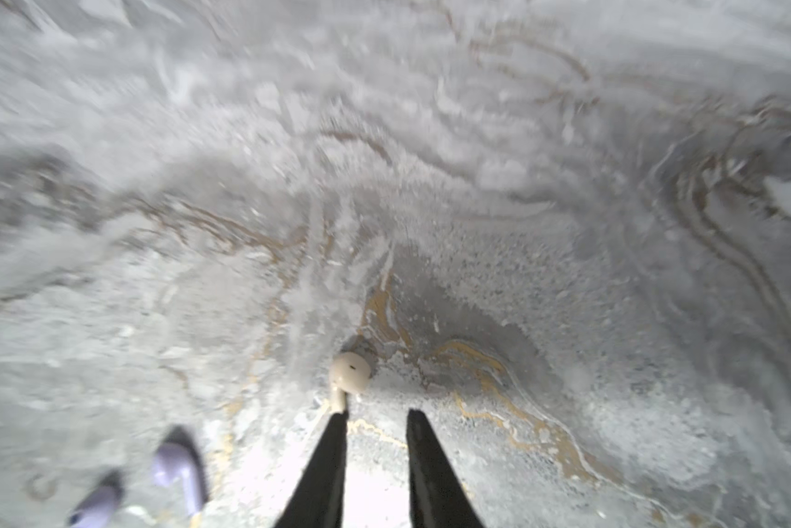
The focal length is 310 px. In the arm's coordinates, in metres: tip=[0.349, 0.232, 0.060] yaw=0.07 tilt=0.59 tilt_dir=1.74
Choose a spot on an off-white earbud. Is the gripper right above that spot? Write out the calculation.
Off-white earbud: at (349, 370)
Going straight down, the gripper lands at: (382, 384)
Error right in the image ~ -0.015 m
Error up in the image ~ 0.007 m
Image right, in the arm's axes = (cos(yaw), sin(yaw)) = (cos(0.07), sin(0.07)) = (0.998, 0.070)
Image up, in the arm's axes = (-sin(yaw), cos(yaw)) = (-0.070, 0.998)
Move = error right * image right + error up * image up = -0.015 * (0.998, 0.070) + 0.007 * (-0.070, 0.998) = (-0.015, 0.006) m
Goal = tip + move = (0.349, 0.232) + (-0.015, 0.006) = (0.334, 0.238) m
Length of the move = sqrt((-0.015)**2 + 0.006**2) = 0.016 m
Lined up (within 0.02 m)? 0.016 < 0.02, so yes
